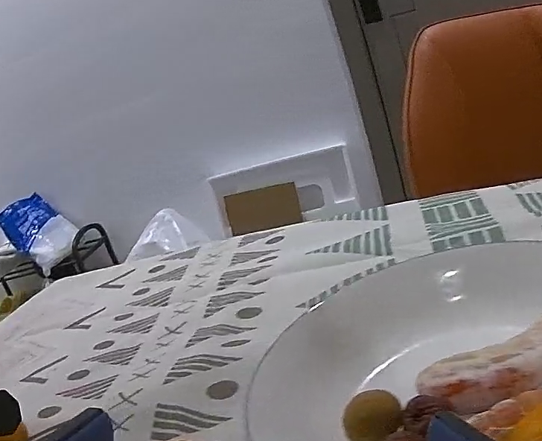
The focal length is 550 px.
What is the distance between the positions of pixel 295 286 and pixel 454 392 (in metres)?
0.206

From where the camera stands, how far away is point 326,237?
19.75 inches

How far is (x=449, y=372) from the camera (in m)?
0.242

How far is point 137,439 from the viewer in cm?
29.8

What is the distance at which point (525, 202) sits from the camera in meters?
0.444

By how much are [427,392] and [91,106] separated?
73.42 inches

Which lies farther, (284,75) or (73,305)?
(284,75)

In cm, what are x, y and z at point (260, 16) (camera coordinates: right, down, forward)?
(-3.0, -64.6, 167.2)

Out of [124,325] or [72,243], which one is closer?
[124,325]

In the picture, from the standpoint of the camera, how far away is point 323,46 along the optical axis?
5.466 feet

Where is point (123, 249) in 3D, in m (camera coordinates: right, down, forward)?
(-0.561, 0.105, 2.066)

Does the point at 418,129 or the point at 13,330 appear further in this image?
the point at 418,129

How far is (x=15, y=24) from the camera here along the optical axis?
1.826 meters

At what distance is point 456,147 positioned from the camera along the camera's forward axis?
0.679 meters

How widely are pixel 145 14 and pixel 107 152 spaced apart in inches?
20.29

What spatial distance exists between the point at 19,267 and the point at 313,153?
1.214 meters

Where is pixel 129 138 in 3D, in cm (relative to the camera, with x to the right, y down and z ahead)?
(-49.6, -29.6, 190.4)

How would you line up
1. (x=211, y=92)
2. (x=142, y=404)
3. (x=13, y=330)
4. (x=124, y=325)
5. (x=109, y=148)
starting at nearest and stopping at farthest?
(x=142, y=404) < (x=124, y=325) < (x=13, y=330) < (x=211, y=92) < (x=109, y=148)

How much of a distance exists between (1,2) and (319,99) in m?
1.244

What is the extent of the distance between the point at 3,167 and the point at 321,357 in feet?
6.915

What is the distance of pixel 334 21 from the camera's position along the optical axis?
5.346ft

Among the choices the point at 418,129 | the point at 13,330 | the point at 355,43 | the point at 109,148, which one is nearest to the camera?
the point at 13,330

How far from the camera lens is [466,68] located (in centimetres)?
70.4
